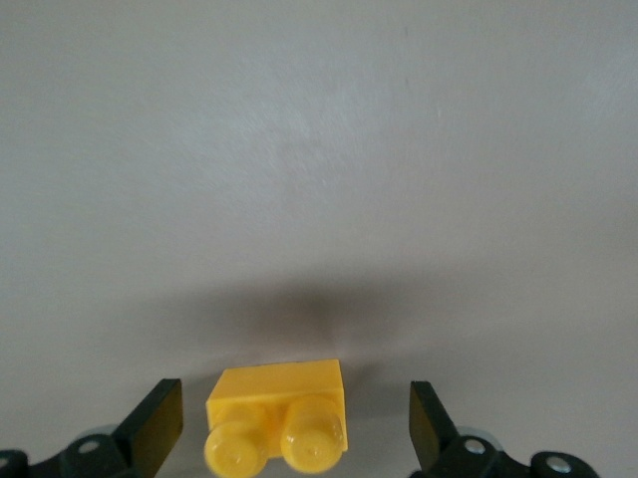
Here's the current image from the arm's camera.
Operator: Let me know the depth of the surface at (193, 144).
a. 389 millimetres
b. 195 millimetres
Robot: b
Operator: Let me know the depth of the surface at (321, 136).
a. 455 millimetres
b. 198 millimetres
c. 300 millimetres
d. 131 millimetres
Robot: b
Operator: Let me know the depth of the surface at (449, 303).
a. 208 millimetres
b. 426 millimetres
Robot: a
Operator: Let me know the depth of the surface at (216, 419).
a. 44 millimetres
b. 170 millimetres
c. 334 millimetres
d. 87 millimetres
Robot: b
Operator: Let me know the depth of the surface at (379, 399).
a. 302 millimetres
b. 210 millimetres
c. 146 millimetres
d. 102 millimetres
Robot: b
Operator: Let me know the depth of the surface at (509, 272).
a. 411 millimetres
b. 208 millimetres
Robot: b
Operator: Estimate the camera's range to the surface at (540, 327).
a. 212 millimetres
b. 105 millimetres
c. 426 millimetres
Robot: a
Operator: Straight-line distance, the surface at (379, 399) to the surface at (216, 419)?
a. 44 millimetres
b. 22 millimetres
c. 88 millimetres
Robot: c
